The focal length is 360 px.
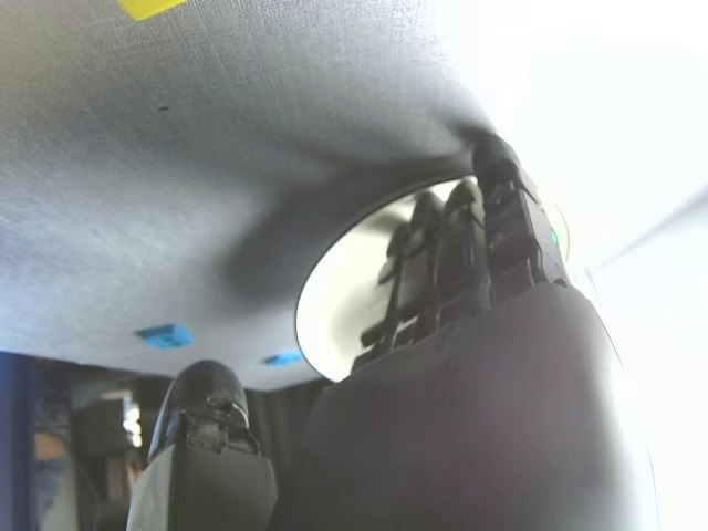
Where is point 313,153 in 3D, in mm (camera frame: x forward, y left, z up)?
(123, 22, 44)

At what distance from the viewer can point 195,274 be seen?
0.19m

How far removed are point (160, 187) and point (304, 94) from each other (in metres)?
0.06

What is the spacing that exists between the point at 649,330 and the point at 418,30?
547 millimetres

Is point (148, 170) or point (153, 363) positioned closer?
point (148, 170)

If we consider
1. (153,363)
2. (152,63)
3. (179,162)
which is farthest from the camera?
(153,363)

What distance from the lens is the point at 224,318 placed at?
0.26 metres

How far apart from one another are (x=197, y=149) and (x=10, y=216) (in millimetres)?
70

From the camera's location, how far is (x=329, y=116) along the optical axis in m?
0.11

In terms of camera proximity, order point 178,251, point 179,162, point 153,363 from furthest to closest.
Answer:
point 153,363 → point 178,251 → point 179,162

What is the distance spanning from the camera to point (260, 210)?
0.488ft

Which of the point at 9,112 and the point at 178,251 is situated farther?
the point at 178,251

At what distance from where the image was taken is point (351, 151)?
0.13m

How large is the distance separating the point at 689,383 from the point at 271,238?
0.57 metres

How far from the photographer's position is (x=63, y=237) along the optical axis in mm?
136

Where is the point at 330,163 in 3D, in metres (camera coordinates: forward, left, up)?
(0.129, 0.017, 0.042)

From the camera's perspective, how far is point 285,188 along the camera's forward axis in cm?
13.9

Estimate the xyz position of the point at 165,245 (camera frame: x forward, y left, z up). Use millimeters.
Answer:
(157, 92, 16)

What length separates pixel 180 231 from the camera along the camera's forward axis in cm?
15.1

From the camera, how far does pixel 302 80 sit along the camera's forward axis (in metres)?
0.10

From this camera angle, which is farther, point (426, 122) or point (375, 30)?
point (426, 122)

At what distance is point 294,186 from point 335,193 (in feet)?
0.06

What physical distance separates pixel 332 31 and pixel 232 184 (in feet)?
0.21
